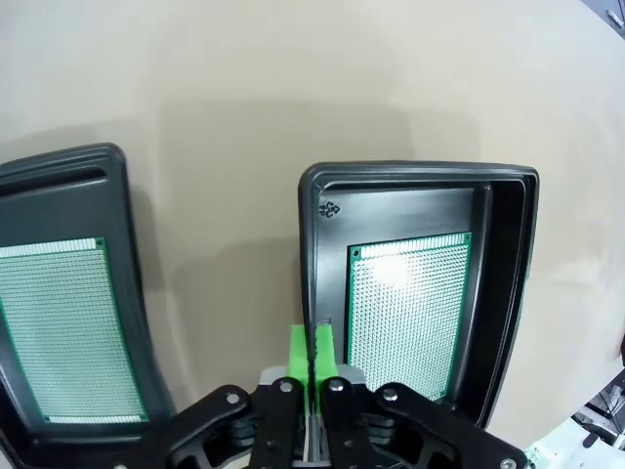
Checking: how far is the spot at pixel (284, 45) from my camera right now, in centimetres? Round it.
18 centimetres

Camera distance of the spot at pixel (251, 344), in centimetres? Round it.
20 centimetres

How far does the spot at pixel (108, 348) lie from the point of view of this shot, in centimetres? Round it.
17 centimetres

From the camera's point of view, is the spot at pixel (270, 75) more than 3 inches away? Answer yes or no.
yes

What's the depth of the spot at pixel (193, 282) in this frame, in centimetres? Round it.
19 centimetres

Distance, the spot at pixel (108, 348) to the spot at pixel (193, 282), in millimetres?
66 millimetres

